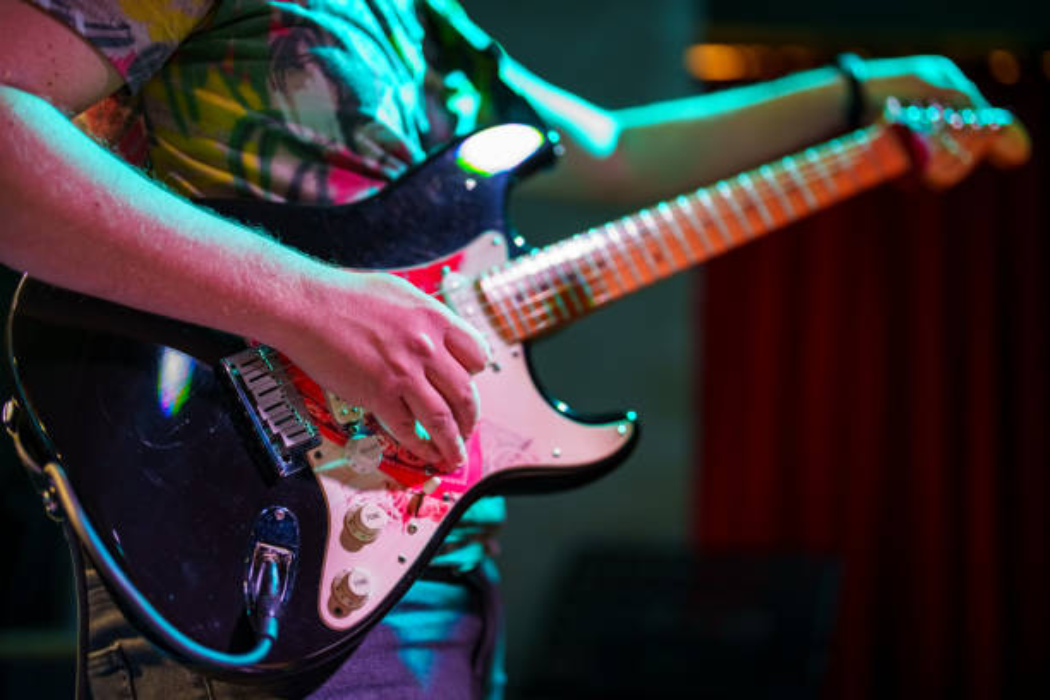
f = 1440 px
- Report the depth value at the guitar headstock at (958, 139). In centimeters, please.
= 142.6
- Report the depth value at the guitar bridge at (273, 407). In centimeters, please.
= 99.4
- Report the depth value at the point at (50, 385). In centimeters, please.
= 94.1
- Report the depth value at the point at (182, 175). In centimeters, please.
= 105.3
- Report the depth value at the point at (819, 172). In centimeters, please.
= 133.9
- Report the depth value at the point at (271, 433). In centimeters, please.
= 99.1
